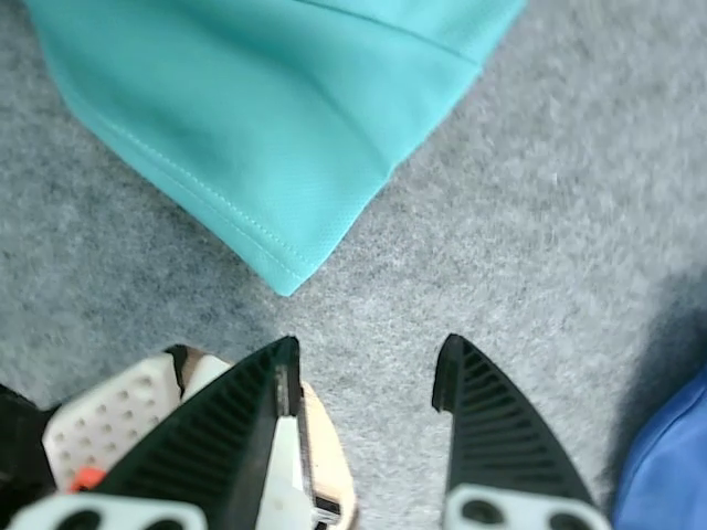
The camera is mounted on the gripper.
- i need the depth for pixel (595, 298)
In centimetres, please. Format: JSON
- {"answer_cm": 20.8}
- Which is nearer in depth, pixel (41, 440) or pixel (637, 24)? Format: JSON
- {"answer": "pixel (637, 24)"}
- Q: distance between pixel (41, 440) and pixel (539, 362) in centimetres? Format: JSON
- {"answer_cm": 20.8}
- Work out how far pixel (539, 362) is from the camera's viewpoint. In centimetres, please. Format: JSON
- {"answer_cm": 21.6}
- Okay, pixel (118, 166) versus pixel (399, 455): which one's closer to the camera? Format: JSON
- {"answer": "pixel (118, 166)"}
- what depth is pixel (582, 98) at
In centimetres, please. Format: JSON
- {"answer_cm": 18.2}
